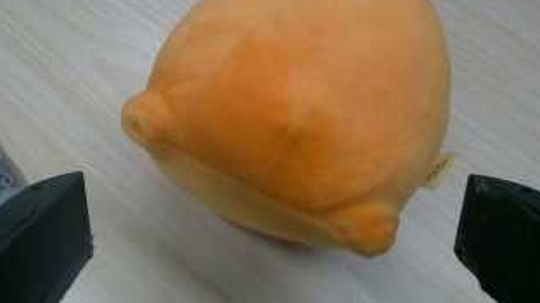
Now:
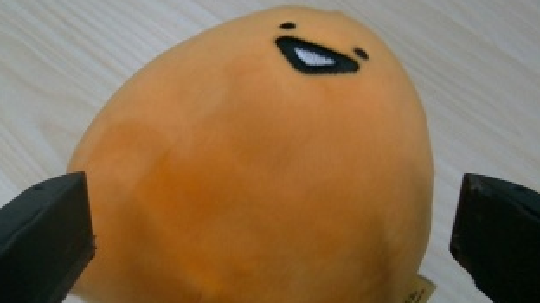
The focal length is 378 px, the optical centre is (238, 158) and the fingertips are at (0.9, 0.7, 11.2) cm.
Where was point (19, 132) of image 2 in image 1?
[79, 70]
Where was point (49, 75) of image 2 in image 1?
[102, 25]
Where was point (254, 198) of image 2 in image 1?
[322, 59]
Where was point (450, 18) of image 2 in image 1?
out of view
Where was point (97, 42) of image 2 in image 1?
[144, 0]
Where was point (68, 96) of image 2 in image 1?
[120, 42]
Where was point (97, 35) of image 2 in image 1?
out of view
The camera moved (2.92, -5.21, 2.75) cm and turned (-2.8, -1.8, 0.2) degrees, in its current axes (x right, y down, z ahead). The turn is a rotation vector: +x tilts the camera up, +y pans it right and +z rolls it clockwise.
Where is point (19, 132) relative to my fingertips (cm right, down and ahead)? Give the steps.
Same point in image 1: (79, 70)
Lens distortion: small
Without the rotation = (79, 70) rotated by (2.8, 1.8, -0.2) degrees = (91, 52)
Parallax in y = 52 - 132 = -80 px
Pixels from centre = 52 - 158 = -106 px
Depth = (focal length × move down - pixels from centre × move ahead) / parallax = (378 × (-5.21) - (-106) × 2.75) / (-80) = (-1969.38 - (-291.5)) / (-80) = -1677.88 / (-80) = 21.0 cm
Right of the camera = (x - centre x) × depth / focal length = (19 - 238) × 21.0 / 378 = -12.2 cm
Down from the camera = (y - centre y) × depth / focal length = (132 - 158) × 21.0 / 378 = -1.4 cm
Offset = (right, down, depth) - fingertips = (-12.2, -1.4, 21.0) - (0.9, 0.7, 11.2) = (-13.1, -2.1, 9.8) cm
Would the fingertips close on that exact spot? no
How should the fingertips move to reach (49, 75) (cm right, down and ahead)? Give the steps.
Same point in image 1: (102, 25)
Lens distortion: small
Without the rotation = (102, 25) rotated by (2.8, 1.8, -0.2) degrees = (112, 6)
Parallax in y = 6 - 75 = -69 px
Pixels from centre = 6 - 158 = -152 px
Depth = (focal length × move down - pixels from centre × move ahead) / parallax = (378 × (-5.21) - (-152) × 2.75) / (-69) = (-1969.38 - (-418)) / (-69) = -1551.38 / (-69) = 22.5 cm
Right of the camera = (x - centre x) × depth / focal length = (49 - 238) × 22.5 / 378 = -11.2 cm
Down from the camera = (y - centre y) × depth / focal length = (75 - 158) × 22.5 / 378 = -4.9 cm
Offset = (right, down, depth) - fingertips = (-11.2, -4.9, 22.5) - (0.9, 0.7, 11.2) = (-12.1, -5.6, 11.3) cm
Would the fingertips close on that exact spot? no
